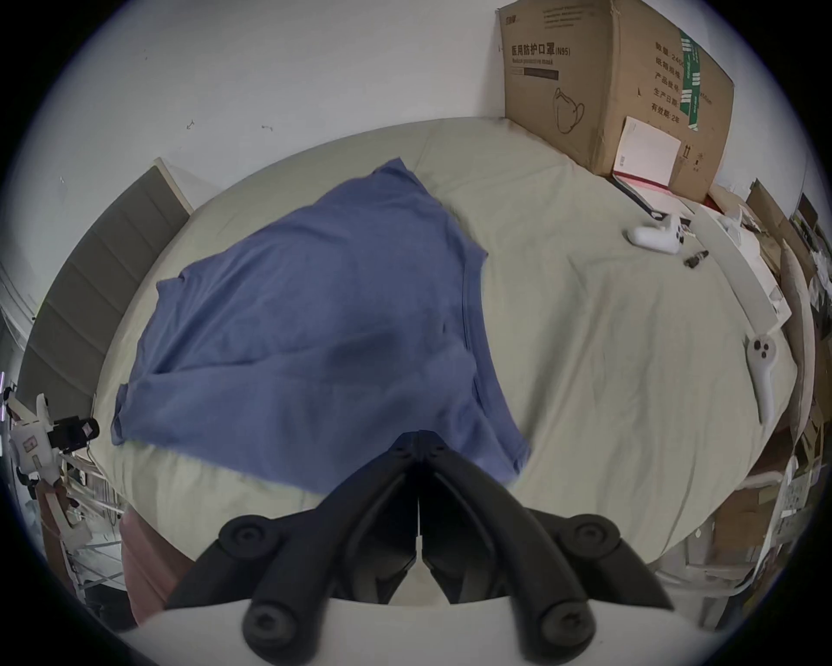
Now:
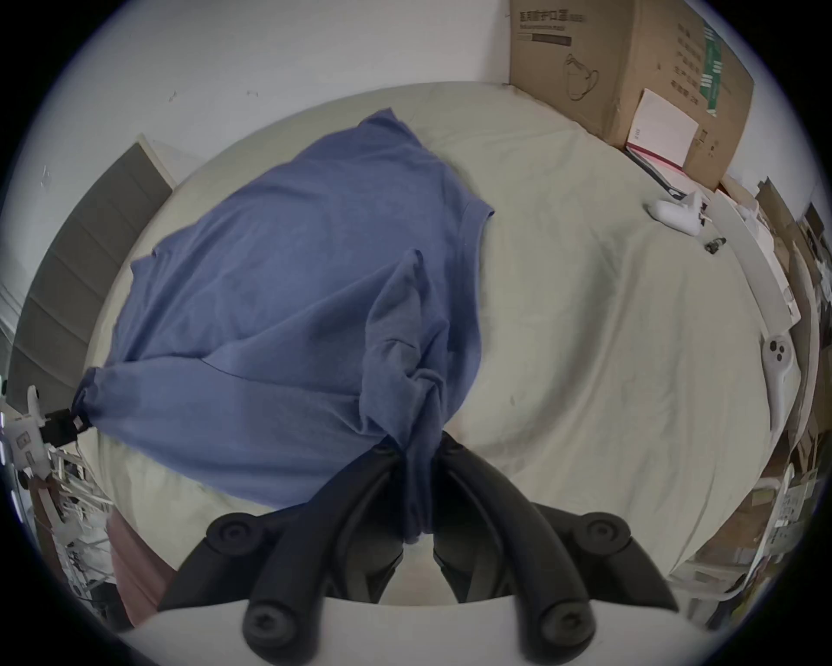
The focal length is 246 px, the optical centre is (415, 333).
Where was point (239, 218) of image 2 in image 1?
[272, 254]
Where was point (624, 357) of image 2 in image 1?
[597, 363]
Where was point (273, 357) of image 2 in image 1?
[315, 371]
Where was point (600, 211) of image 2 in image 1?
[581, 243]
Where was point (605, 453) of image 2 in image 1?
[583, 440]
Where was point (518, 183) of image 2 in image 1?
[510, 225]
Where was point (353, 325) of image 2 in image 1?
[381, 346]
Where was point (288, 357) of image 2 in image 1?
[329, 370]
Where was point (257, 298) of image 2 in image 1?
[296, 324]
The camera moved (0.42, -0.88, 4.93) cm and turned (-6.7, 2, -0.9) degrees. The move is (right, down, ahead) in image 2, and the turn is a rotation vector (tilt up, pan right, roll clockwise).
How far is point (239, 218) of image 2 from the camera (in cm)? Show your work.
Same point in image 1: (272, 254)
Lens distortion: too large to triangulate
Depth by eye ≈ 24.0 cm
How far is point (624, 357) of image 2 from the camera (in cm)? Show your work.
Same point in image 1: (597, 363)
Lens distortion: too large to triangulate
Depth by eye ≈ 12.8 cm
